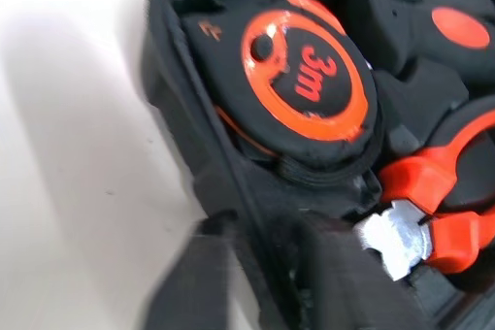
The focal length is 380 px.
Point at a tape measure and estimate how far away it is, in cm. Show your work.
Pixel: (290, 81)
Endpoints: (253, 3), (330, 165)
Size in pixels = √((330 - 253)² + (165 - 3)²) = 179 px
Actual size ≈ 5.3 cm
Distance = focal length · actual size / size in pixels = 380 · 5.3 / 179 = 11.3 cm
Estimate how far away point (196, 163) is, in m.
0.10
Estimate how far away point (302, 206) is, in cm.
10.3
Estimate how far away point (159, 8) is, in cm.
9.6
